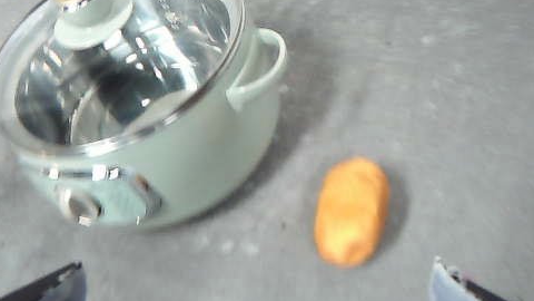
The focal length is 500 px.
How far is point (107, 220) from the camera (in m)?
0.43
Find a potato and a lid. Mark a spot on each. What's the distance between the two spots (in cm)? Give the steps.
Potato: pixel (353, 203), depth ≈ 38.6 cm
Lid: pixel (122, 85), depth ≈ 54.1 cm
Offset across the image ≈ 25.3 cm
Depth offset = 54.1 − 38.6 = 15.5 cm
Distance = √(offset across the image² + depth offset²) = √(25.3² + 15.5²) = 29.7 cm
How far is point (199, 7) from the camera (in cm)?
47.8
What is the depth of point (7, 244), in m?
0.52
